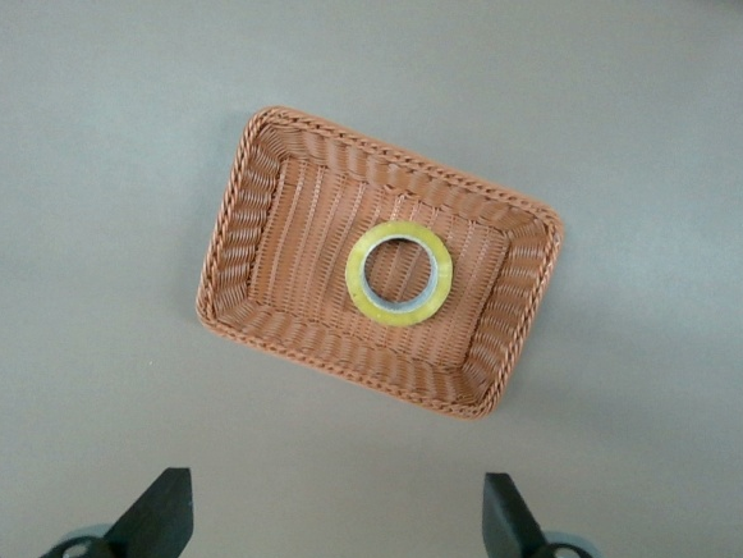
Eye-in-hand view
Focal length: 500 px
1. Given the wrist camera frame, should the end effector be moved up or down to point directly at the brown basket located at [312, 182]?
Shift up, then it points at the brown basket.
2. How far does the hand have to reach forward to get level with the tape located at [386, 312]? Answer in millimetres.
It's 370 millimetres.
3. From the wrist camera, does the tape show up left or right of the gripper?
For the tape, it's right.
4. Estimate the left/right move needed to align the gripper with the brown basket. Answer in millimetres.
Best guess: 54 millimetres left.
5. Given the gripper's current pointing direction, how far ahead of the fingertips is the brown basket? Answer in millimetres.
The brown basket is 408 millimetres ahead.
